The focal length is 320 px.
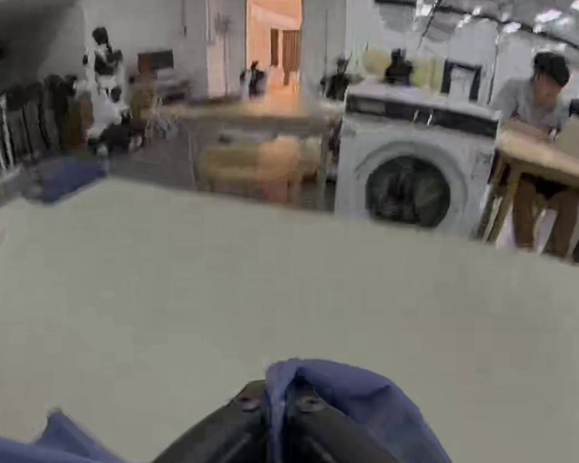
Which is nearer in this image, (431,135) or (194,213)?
(194,213)

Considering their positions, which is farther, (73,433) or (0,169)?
(0,169)

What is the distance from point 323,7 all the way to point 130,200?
5.793 m

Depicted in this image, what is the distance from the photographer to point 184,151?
355.2 cm

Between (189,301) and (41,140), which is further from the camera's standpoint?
(41,140)

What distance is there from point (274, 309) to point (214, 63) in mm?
6137

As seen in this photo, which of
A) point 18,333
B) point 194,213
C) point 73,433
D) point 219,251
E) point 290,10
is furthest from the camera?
point 290,10

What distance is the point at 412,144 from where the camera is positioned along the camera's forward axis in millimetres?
1091

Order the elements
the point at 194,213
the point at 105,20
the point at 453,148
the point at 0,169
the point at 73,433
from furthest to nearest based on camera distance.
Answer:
the point at 105,20 > the point at 0,169 > the point at 453,148 > the point at 194,213 > the point at 73,433

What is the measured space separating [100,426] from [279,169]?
1.390m

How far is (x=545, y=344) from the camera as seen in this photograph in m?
0.431

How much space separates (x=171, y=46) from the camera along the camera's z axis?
5.129m

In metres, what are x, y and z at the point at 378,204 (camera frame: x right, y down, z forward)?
(0.374, -0.113, 1.304)

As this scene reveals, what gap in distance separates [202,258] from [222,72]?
620.7 centimetres

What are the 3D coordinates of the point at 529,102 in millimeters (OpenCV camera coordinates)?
(1367, -745, 1387)

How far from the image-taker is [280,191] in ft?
5.045

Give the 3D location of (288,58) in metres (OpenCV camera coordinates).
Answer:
(0.002, -3.396, 5.693)

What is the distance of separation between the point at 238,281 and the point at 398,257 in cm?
34.7

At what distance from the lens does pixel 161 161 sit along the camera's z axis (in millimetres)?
3183

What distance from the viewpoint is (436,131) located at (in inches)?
40.74

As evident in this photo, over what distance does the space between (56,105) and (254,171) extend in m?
3.988

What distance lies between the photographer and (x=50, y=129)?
12.477 ft

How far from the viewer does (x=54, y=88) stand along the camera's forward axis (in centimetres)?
344.8
